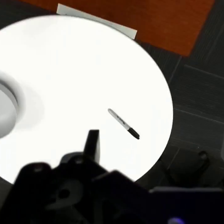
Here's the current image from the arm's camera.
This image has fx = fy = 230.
the bench located at column 66, row 62 depth from viewpoint = 23 inches
the point at column 12, row 62 distance to camera = 22 inches
viewer distance to the point at column 41, row 87 = 24 inches
measured distance the bench located at column 66, row 62 to the point at column 213, row 57 = 40 inches
dist the point at column 10, row 70 to the point at column 195, row 80 = 43 inches
distance from camera to the point at column 129, row 82 = 24 inches
the point at column 10, row 70 depth value = 23 inches
nearest to cam (the point at column 195, row 80|the point at column 127, row 100) = The point at column 127, row 100
